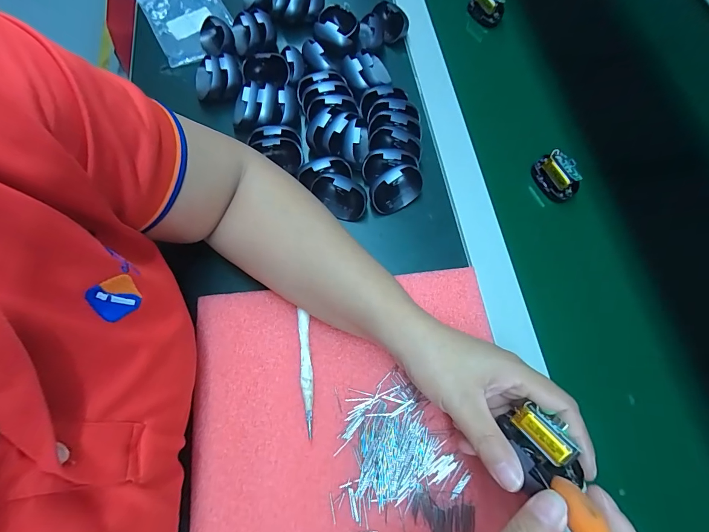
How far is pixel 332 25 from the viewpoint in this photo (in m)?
0.427

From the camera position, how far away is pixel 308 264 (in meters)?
0.281

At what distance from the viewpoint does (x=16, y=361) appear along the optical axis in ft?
0.475

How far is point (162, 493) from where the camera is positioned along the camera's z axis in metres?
0.209

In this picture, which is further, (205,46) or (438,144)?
(205,46)

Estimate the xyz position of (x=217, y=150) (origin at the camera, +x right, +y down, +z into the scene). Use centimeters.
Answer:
(-11.2, -9.4, 28.7)

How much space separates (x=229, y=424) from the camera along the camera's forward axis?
11.39 inches

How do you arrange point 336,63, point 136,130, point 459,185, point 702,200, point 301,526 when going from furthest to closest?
point 702,200, point 336,63, point 459,185, point 301,526, point 136,130

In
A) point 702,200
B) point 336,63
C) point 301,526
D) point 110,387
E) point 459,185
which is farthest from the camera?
point 702,200

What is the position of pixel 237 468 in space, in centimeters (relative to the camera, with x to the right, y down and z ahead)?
(-9.2, 16.0, 27.8)

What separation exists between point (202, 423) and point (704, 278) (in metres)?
0.775

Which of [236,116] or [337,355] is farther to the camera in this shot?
[236,116]

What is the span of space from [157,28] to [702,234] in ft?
2.840

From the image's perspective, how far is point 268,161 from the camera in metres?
0.317

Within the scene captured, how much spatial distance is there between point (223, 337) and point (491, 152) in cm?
71.9

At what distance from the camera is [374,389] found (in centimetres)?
30.0

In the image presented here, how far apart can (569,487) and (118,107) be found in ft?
1.100

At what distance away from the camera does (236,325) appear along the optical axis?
318 millimetres

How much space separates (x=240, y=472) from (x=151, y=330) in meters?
0.142

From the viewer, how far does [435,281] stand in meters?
0.335

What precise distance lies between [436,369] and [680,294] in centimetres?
63.4

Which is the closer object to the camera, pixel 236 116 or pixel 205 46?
pixel 236 116

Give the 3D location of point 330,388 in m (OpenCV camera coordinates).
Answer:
(-0.020, 0.104, 0.300)
